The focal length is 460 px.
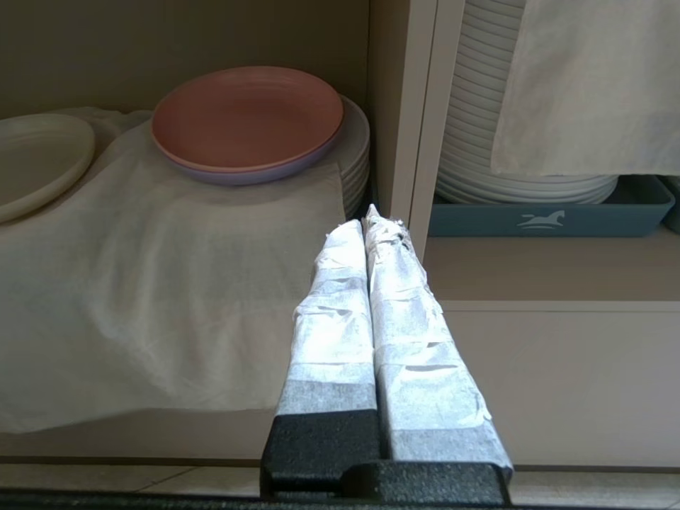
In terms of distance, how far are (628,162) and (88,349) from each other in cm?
52.9

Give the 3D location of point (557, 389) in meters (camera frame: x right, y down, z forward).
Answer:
(0.247, 0.153, 0.523)

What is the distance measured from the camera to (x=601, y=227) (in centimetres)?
48.4

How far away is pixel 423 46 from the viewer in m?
0.27

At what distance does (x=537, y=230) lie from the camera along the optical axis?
0.48 m

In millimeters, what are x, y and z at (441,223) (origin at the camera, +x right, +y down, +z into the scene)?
(103, -32, 473)

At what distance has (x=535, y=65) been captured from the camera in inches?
13.78

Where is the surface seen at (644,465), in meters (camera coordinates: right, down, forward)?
(0.433, 0.300, 0.658)

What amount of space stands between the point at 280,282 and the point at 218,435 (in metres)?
0.33

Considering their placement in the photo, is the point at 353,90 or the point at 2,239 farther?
the point at 353,90

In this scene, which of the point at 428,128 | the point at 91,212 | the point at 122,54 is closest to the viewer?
the point at 428,128

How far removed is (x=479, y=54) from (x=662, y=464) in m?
0.64

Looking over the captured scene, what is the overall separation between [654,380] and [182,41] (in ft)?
2.26

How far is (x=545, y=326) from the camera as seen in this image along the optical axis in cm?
44.9

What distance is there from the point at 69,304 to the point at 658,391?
62.3cm

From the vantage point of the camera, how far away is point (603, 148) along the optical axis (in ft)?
1.37

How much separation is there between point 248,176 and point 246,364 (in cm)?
18.3

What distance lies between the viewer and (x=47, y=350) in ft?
1.34

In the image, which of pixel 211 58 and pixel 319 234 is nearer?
pixel 319 234

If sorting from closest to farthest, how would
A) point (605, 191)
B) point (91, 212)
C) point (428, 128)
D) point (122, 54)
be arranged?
point (428, 128), point (91, 212), point (605, 191), point (122, 54)

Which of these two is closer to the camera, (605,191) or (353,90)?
(605,191)

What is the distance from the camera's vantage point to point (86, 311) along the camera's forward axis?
385 millimetres

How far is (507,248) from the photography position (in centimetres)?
47.4
